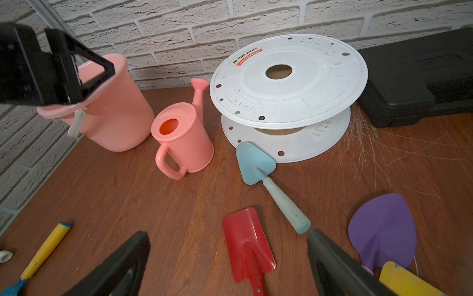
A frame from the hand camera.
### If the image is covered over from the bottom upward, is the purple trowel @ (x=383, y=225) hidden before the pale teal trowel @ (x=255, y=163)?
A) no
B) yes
B)

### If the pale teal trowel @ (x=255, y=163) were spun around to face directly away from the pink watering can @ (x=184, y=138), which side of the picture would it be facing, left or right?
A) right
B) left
A)

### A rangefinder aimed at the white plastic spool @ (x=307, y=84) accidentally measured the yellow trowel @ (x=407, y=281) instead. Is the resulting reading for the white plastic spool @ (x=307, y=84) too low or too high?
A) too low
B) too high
A)

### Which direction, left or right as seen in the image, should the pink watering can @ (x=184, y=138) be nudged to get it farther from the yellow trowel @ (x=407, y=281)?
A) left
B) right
A)

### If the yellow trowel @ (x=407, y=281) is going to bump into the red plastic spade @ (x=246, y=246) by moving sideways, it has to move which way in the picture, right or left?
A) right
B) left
B)

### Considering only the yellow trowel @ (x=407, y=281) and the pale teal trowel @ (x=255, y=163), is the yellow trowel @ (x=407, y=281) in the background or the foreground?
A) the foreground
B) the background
A)

